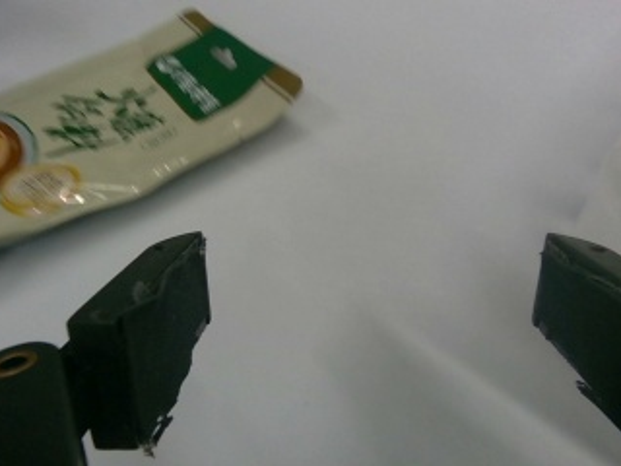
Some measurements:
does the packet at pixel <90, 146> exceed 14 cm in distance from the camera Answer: Yes.
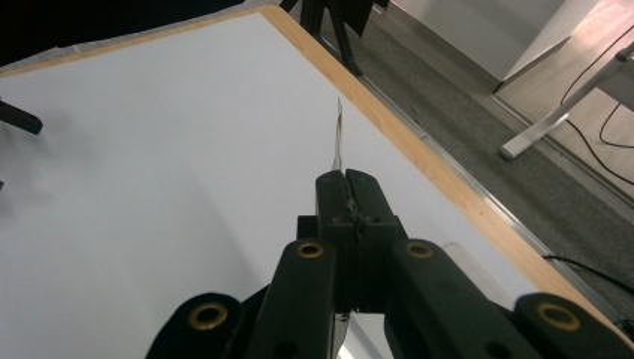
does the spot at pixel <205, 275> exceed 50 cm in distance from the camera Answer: No.
